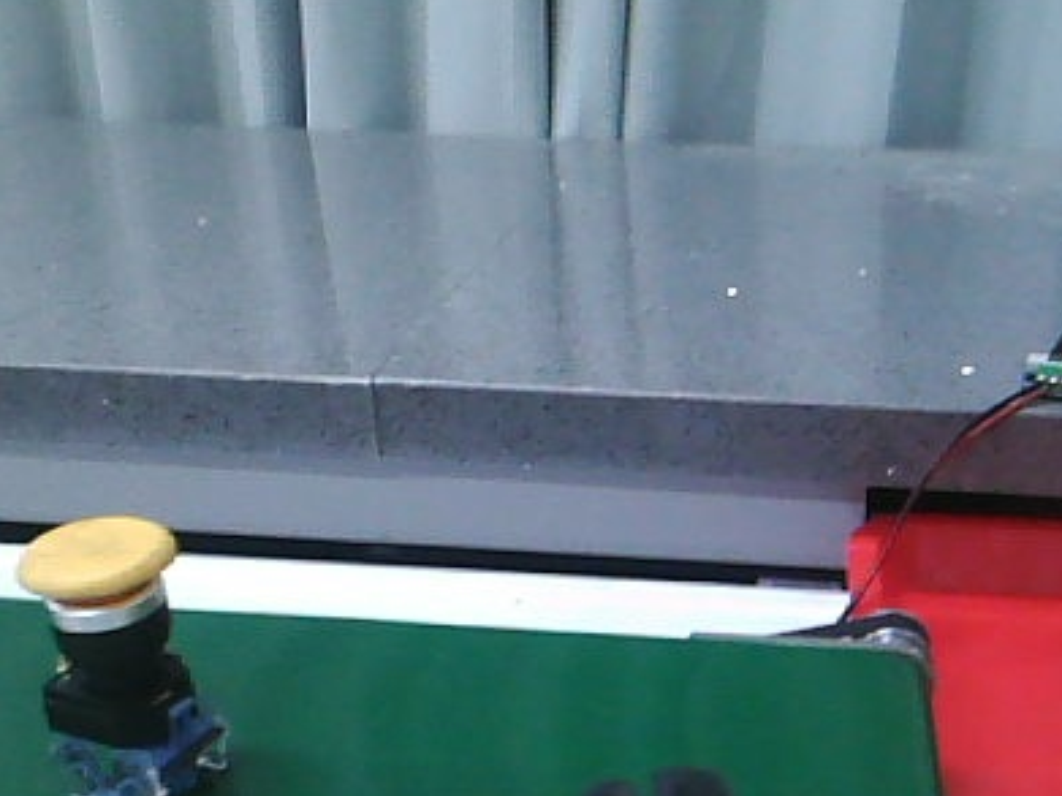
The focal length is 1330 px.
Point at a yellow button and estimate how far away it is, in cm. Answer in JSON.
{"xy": [93, 561], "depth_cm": 34.2}
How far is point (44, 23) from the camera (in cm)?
117.9
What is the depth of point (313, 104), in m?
1.155
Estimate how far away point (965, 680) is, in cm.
54.2
